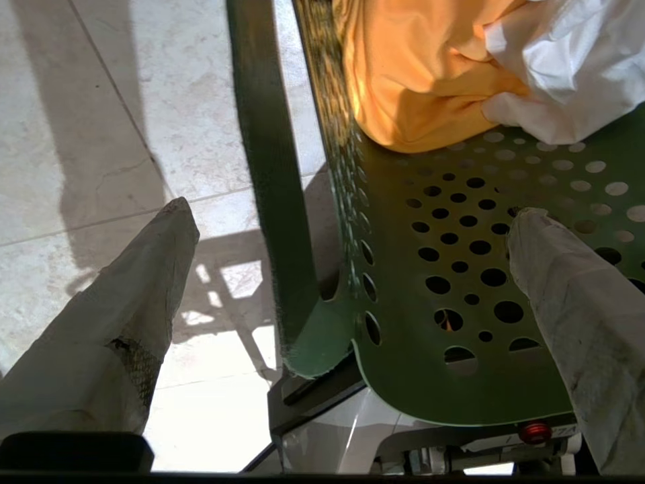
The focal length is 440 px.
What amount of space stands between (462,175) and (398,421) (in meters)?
0.22

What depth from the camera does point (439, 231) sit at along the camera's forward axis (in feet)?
1.09

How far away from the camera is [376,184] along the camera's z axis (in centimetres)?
37.1

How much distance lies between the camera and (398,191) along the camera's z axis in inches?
14.70

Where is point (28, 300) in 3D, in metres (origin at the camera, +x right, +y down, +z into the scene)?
(-0.399, 0.079, 0.583)

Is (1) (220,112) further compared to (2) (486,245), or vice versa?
(1) (220,112)

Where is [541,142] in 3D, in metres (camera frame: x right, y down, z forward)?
(0.193, -0.088, 0.391)

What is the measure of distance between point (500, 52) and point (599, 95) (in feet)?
0.27

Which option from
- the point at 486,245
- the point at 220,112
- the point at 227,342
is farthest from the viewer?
the point at 227,342

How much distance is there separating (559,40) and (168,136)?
14.78 inches

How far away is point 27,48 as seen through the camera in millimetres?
407

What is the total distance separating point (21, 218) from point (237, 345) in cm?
36.0

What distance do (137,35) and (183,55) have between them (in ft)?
0.14

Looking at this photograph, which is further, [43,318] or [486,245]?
[43,318]

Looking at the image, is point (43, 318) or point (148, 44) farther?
point (43, 318)

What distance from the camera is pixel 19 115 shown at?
0.44 metres

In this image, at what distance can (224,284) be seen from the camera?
63.4cm

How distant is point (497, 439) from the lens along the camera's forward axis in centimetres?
39.5

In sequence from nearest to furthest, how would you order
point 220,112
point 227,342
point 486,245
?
point 486,245, point 220,112, point 227,342

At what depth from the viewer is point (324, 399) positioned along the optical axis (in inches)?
13.77

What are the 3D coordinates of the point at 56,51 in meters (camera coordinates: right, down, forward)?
(-0.254, -0.181, 0.412)

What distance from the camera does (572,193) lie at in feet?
1.10

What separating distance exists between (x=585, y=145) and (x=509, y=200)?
86mm
